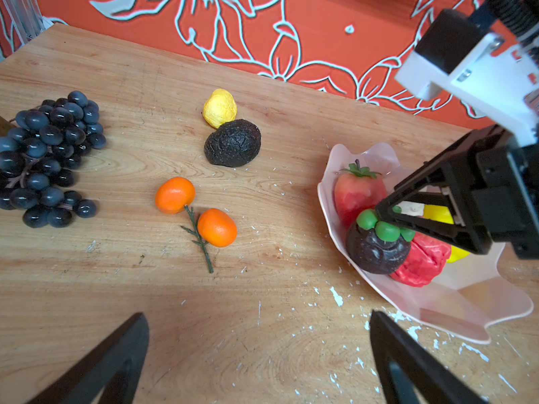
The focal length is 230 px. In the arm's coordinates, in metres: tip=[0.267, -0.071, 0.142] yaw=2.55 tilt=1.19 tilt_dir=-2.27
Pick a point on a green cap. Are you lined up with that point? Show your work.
Green cap: pixel (388, 232)
Spot straight below the gripper: (216, 366)
Offset right in the image ≈ 0.140 m
Offset up in the image ≈ 0.089 m
Image right, in the arm's axes = (cos(yaw), sin(yaw)) = (cos(2.55), sin(2.55)) = (-0.830, 0.558)
Image up, in the arm's axes = (-sin(yaw), cos(yaw)) = (-0.558, -0.830)
Move = offset right × image right + offset up × image up = 0.140 × (-0.830, 0.558) + 0.089 × (-0.558, -0.830) = (-0.166, 0.004) m
Goal = tip + move = (0.267, -0.071) + (-0.166, 0.004) = (0.101, -0.067) m
Length of the move = √((-0.166)² + 0.004²) = 0.166 m
Lined up (within 0.02 m)? 0.166 ≥ 0.02, so no
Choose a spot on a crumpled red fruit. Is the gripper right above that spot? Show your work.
Crumpled red fruit: pixel (419, 262)
Spot straight below the gripper: (216, 366)
Offset right in the image ≈ 0.200 m
Offset up in the image ≈ 0.083 m
Image right, in the arm's axes = (cos(yaw), sin(yaw)) = (cos(2.55), sin(2.55)) = (-0.830, 0.558)
Image up, in the arm's axes = (-sin(yaw), cos(yaw)) = (-0.558, -0.830)
Move = offset right × image right + offset up × image up = 0.200 × (-0.830, 0.558) + 0.083 × (-0.558, -0.830) = (-0.212, 0.043) m
Goal = tip + move = (0.267, -0.071) + (-0.212, 0.043) = (0.055, -0.028) m
Length of the move = √((-0.212)² + 0.043²) = 0.216 m
Lined up (within 0.02 m)? 0.216 ≥ 0.02, so no
